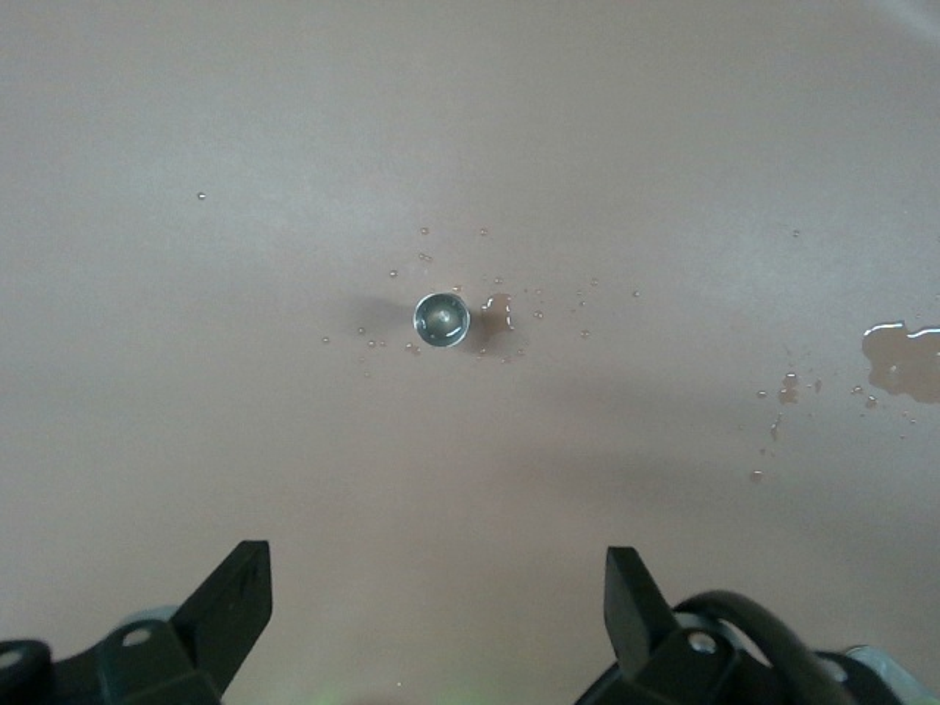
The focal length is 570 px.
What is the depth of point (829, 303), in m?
0.61
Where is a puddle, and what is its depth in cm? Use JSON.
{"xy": [908, 363], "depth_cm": 61.8}
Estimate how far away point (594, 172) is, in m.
0.59
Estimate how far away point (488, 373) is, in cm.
61.8
